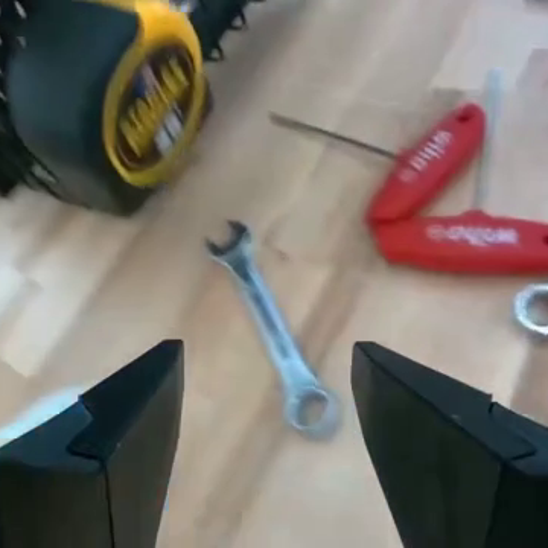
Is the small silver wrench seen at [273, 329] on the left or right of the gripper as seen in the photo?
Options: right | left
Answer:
right
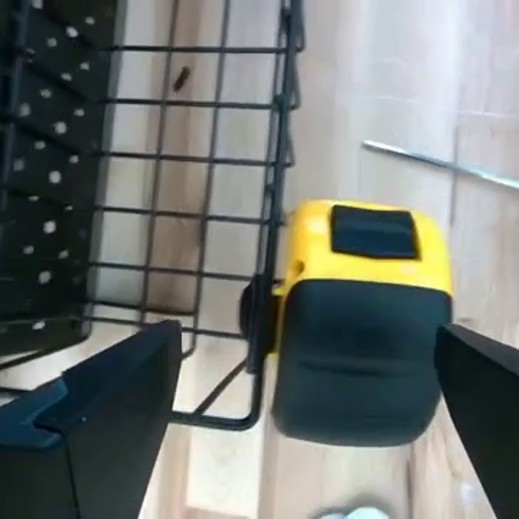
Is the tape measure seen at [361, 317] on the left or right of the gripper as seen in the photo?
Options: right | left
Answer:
right
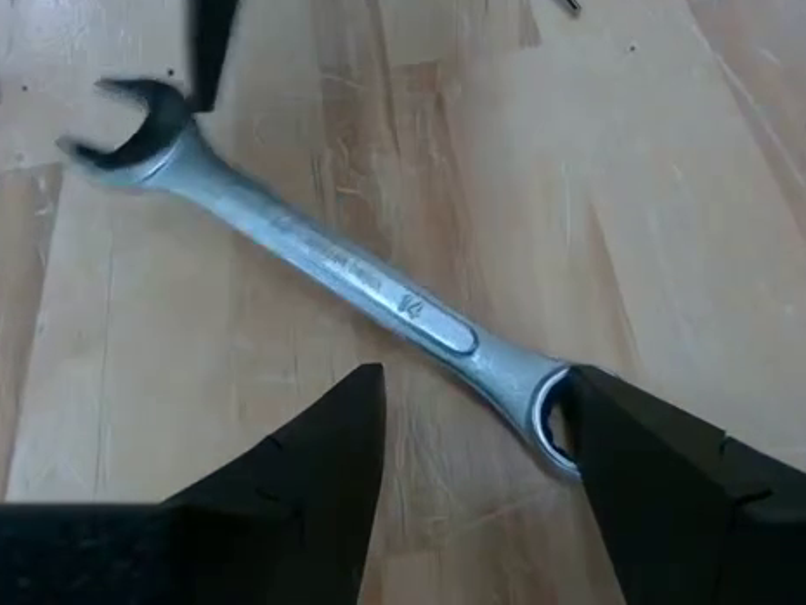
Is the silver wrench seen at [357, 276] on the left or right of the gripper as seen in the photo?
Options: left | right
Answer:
left
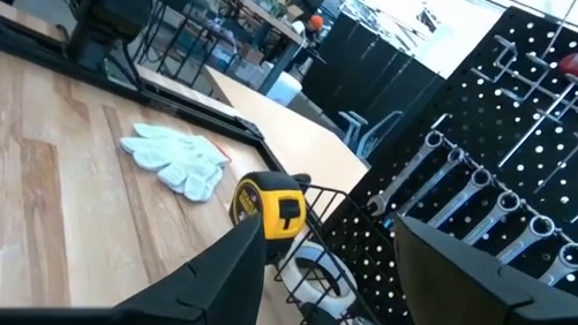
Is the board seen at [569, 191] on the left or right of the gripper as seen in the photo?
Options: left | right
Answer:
right
